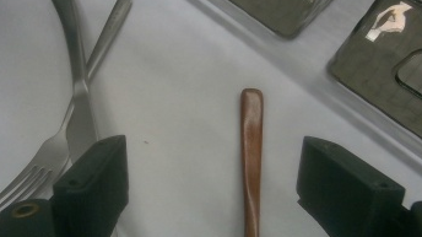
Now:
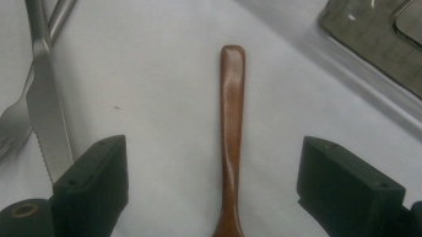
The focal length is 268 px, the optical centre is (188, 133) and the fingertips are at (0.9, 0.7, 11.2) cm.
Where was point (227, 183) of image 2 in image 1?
[249, 215]
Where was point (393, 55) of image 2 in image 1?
[396, 101]
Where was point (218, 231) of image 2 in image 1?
out of view
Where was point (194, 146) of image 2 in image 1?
[217, 180]
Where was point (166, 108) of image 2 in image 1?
[191, 144]
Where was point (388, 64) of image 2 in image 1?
[392, 108]
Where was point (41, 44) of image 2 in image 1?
[80, 84]
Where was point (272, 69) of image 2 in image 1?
[288, 110]
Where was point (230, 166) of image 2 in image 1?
[251, 199]
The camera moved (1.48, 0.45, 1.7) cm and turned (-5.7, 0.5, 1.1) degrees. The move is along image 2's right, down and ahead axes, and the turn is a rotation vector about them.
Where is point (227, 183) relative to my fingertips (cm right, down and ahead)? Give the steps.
In image 1: (249, 215)
Lens distortion: small
Without the rotation = (249, 215) rotated by (5.7, -0.5, -1.1) degrees = (246, 185)
Parallax in x = 246 - 227 = 19 px
Pixels from centre = 246 - 188 = 58 px
Depth = (focal length * move right - pixels from centre * move ahead) / parallax = (268 * 1.48 - 58 * 1.7) / 19 = (396.64 - 98.6) / 19 = 298.04 / 19 = 15.7 cm
Right of the camera = (x - centre x) * depth / focal length = (227 - 188) * 15.7 / 268 = 2.3 cm
Down from the camera = (y - centre y) * depth / focal length = (183 - 133) * 15.7 / 268 = 2.9 cm
Offset = (right, down, depth) - fingertips = (2.3, 2.9, 15.7) - (0.9, 0.7, 11.2) = (1.4, 2.2, 4.5) cm
Between the fingers? no
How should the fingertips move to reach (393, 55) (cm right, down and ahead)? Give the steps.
In image 1: (396, 101)
Lens distortion: small
Without the rotation = (396, 101) rotated by (5.7, -0.5, -1.1) degrees = (395, 70)
Parallax in y = 70 - 55 = 15 px
Pixels from centre = 70 - 133 = -63 px
Depth = (focal length * move down - pixels from centre * move ahead) / parallax = (268 * 0.45 - (-63) * 1.7) / 15 = (120.6 - (-107.1)) / 15 = 227.7 / 15 = 15.2 cm
Right of the camera ≈ 11.8 cm
Down from the camera ≈ -4.5 cm
Offset = (right, down, depth) - fingertips = (11.8, -4.5, 15.2) - (0.9, 0.7, 11.2) = (10.9, -5.2, 4.0) cm
Between the fingers? no
